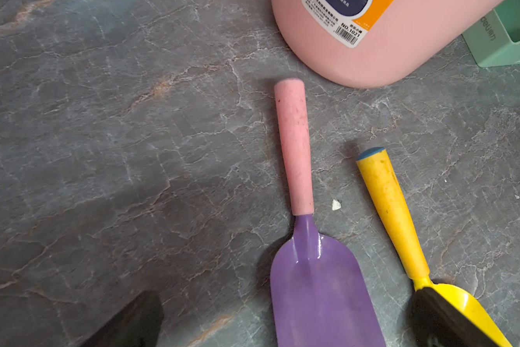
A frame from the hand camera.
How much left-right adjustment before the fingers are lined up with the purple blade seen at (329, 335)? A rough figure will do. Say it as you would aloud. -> Right by twenty-nine millimetres.
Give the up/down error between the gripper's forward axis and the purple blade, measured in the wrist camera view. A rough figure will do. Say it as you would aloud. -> Down by ninety-four millimetres.
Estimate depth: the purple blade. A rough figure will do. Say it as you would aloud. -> One hundred seventy-six millimetres.
